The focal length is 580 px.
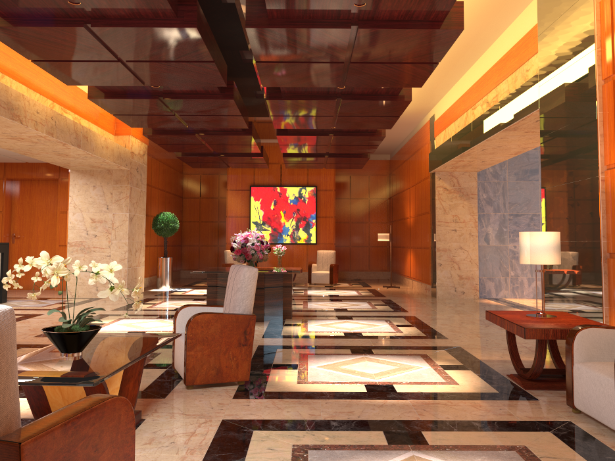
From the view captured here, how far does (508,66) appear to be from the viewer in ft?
26.0

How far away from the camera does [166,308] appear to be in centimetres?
1035

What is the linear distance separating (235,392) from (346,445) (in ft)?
4.63

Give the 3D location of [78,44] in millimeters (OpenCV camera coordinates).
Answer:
(-2459, -1999, 6180)

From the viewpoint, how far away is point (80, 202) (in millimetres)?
12597

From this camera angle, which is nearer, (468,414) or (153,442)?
(153,442)

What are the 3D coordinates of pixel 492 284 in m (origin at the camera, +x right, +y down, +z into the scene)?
(4.01, 1.17, 12.70)

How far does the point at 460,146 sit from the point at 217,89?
443 centimetres

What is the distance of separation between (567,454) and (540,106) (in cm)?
448

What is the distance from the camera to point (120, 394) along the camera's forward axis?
3.78 metres

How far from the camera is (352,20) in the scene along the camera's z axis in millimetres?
5675

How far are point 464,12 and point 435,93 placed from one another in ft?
13.6

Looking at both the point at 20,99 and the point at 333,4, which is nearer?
the point at 333,4

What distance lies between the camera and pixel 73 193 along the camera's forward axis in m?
12.6

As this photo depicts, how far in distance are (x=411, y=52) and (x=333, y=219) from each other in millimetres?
11045

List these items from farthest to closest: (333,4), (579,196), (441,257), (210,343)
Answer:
(441,257) → (579,196) → (333,4) → (210,343)

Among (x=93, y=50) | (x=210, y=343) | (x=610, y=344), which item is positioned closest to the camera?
(x=610, y=344)

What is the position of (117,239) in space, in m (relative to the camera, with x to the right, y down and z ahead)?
(-4.09, 0.18, 12.58)

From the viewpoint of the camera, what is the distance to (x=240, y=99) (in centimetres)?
942

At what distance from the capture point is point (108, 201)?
12601mm

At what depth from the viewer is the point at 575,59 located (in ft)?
18.9

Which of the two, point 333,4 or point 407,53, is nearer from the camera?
point 333,4

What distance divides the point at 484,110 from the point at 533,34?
6.93 ft
